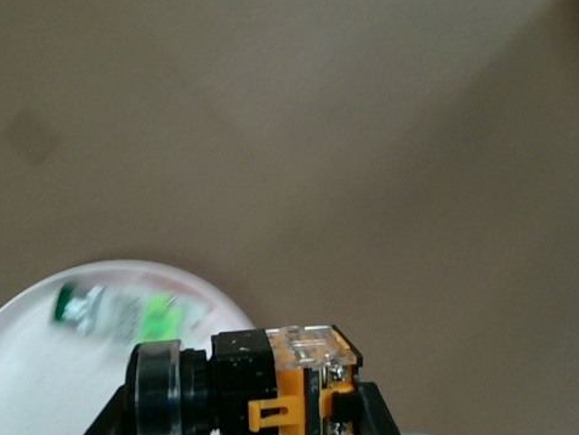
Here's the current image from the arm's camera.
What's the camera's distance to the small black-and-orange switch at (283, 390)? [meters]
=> 0.131 meters
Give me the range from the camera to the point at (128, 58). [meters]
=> 0.301 meters
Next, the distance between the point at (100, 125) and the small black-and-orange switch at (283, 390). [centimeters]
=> 22.6 centimeters
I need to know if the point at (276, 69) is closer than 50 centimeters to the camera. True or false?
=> true
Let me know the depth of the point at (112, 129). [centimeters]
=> 29.5 centimeters
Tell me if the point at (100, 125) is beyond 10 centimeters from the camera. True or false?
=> true
